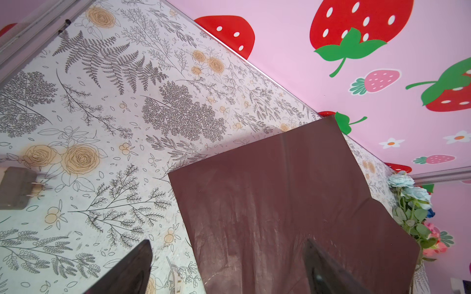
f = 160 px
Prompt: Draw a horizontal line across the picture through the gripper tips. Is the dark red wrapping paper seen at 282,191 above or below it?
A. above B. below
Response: A. above

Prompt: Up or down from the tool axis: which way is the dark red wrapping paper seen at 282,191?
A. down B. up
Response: A. down

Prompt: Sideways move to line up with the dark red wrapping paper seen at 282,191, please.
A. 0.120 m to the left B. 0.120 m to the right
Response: B. 0.120 m to the right

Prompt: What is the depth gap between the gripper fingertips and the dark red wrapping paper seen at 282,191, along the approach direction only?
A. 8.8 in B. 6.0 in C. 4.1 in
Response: A. 8.8 in

